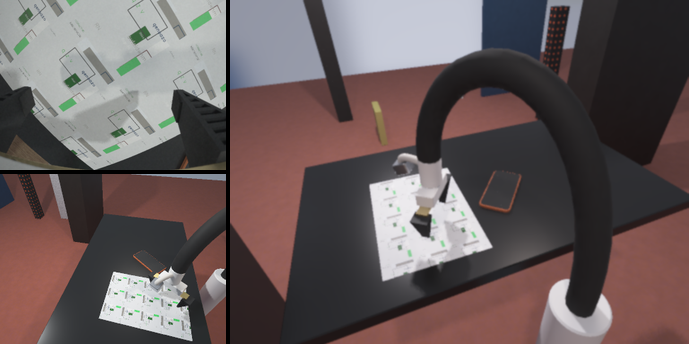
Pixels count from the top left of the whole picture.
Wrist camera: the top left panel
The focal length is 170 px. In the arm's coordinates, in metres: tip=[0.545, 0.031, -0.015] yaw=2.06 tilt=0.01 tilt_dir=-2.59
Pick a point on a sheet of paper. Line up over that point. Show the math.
Sheet of paper: pixel (138, 31)
Going straight down, the gripper lands at: (104, 79)
Error right in the picture ≈ 0.027 m
Error up in the picture ≈ 0.038 m
Picture right, in the arm's axes = (cos(yaw), sin(yaw)) = (cos(2.06), sin(2.06)) = (-0.470, 0.883)
Picture up, in the arm's axes = (-sin(yaw), cos(yaw)) = (-0.883, -0.470)
Move = error right × picture right + error up × picture up = 0.027 × (-0.470, 0.883) + 0.038 × (-0.883, -0.470) = (-0.046, 0.006) m
Target = tip + move = (0.545, 0.031) + (-0.046, 0.006) = (0.499, 0.037) m
Distance to move = √((-0.046)² + 0.006²) = 0.046 m
Lined up already (within 0.02 m)? 0.046 ≥ 0.02, so no
